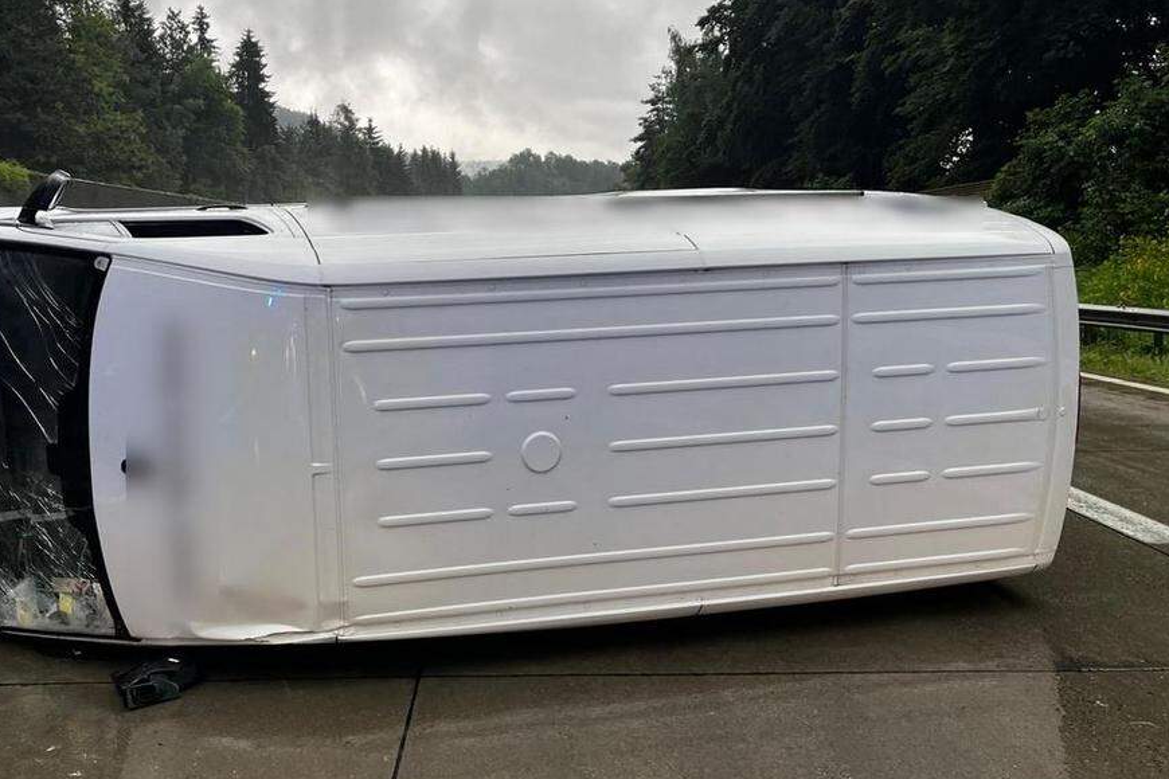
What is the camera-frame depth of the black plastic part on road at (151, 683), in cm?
325.8
